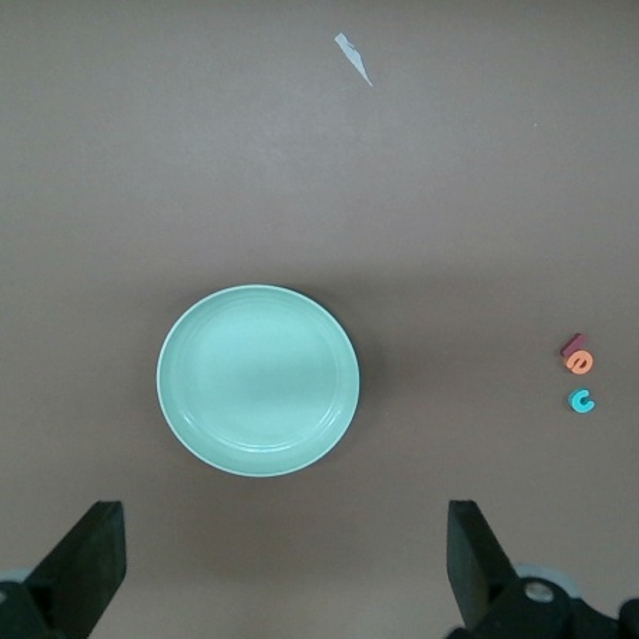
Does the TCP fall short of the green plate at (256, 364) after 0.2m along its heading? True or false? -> True.
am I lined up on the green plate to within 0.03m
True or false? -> False.
